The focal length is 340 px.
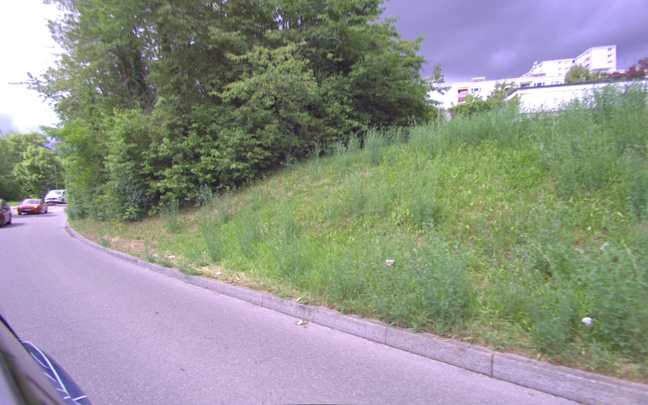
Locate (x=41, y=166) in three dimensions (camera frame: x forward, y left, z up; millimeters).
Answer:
(43786, 36138, 4337)

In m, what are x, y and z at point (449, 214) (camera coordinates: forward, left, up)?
(5.33, -2.07, -0.21)

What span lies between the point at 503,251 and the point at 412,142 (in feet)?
18.0

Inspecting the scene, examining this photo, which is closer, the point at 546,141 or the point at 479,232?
the point at 479,232

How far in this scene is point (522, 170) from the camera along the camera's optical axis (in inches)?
218

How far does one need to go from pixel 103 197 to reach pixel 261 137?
733cm

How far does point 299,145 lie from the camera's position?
36.4 feet

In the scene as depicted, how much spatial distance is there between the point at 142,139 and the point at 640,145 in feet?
43.5

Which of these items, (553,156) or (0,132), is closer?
(553,156)

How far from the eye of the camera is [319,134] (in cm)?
1141

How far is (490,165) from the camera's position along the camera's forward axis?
19.9ft

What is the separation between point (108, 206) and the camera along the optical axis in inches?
545

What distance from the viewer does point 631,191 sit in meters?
4.23

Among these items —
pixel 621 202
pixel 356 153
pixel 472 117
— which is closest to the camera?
pixel 621 202

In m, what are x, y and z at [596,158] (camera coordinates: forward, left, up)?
(4.80, -3.96, 0.59)

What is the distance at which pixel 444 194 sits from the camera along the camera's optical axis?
17.6 ft

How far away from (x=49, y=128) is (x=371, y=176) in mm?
15530

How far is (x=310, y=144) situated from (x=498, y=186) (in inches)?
280

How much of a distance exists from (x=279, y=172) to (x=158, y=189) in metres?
3.96

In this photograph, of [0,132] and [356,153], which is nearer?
[356,153]

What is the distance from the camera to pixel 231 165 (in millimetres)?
10524

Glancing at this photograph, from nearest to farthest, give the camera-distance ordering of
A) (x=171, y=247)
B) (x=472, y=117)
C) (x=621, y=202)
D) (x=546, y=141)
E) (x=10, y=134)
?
(x=621, y=202), (x=546, y=141), (x=472, y=117), (x=171, y=247), (x=10, y=134)

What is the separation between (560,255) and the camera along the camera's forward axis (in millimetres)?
3749
